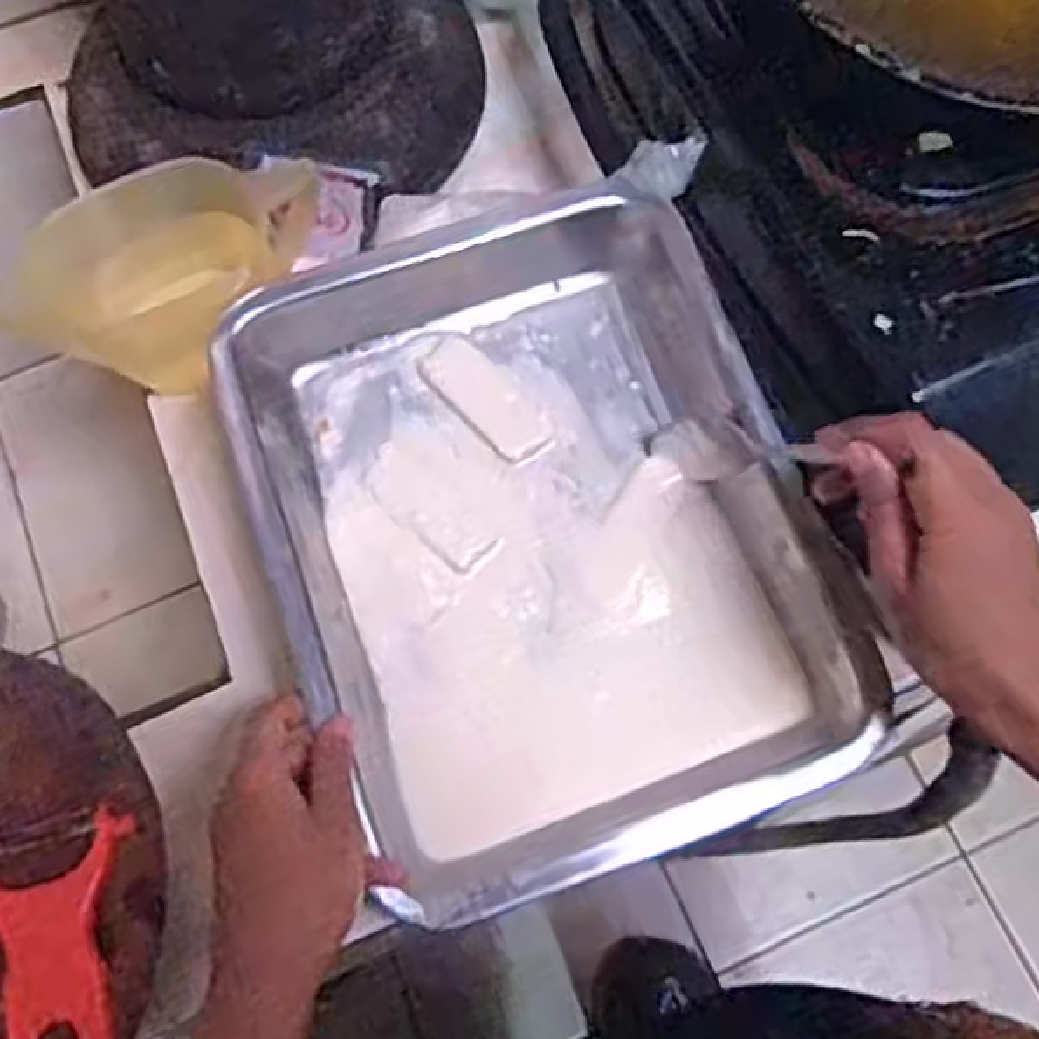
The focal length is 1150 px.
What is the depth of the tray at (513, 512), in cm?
53.9
